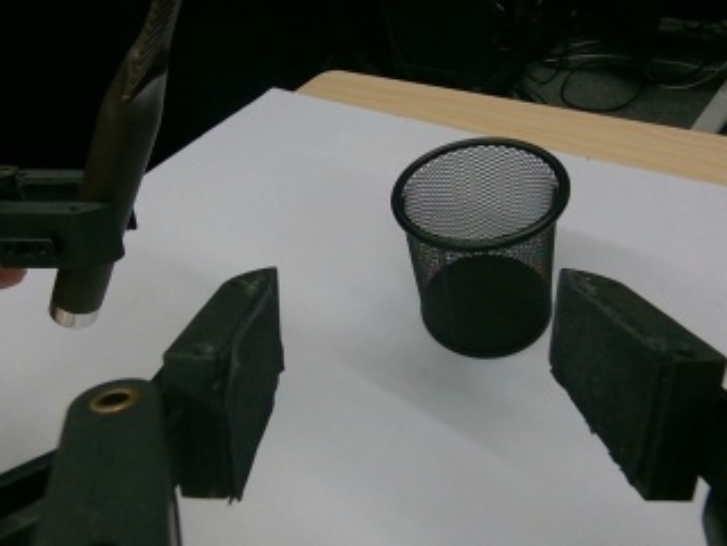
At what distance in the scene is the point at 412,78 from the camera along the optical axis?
177.9 cm

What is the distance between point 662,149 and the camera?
1.381 ft

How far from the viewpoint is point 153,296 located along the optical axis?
1.306 feet

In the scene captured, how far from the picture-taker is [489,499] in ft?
0.79

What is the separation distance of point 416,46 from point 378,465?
167.5 cm

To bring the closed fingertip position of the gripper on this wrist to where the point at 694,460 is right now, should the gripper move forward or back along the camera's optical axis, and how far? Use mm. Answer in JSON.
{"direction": "back", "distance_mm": 41}

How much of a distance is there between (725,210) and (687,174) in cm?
7.7

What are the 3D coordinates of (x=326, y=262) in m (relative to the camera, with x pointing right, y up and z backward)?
(-0.029, 0.008, -0.384)

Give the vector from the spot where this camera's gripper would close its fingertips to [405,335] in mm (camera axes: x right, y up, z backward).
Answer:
(16, -34, -208)

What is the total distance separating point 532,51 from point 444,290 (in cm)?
178.3

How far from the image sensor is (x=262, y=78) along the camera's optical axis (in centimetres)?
154.6

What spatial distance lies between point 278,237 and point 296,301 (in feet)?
0.25

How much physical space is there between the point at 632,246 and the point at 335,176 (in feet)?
0.85

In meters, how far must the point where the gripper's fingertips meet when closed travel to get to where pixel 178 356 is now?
0.06

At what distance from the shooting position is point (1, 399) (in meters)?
0.36

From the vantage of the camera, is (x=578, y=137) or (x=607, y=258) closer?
(x=607, y=258)

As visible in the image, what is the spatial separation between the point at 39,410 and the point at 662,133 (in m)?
0.55

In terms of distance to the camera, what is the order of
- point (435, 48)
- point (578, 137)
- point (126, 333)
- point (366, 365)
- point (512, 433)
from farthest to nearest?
1. point (435, 48)
2. point (578, 137)
3. point (126, 333)
4. point (366, 365)
5. point (512, 433)

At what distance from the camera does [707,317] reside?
0.28 m

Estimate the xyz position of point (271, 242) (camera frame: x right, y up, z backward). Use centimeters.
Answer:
(-7.7, 2.6, -41.5)

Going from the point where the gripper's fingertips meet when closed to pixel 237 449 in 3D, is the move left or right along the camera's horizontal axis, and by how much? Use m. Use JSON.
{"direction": "left", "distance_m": 0.030}

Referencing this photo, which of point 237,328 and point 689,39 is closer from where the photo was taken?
point 237,328

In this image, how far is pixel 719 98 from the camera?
141.9 cm

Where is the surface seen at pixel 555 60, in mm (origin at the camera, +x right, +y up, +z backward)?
(719, 796, -1825)

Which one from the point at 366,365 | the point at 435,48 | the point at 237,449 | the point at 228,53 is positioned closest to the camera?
the point at 237,449

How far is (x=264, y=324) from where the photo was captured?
8.7cm
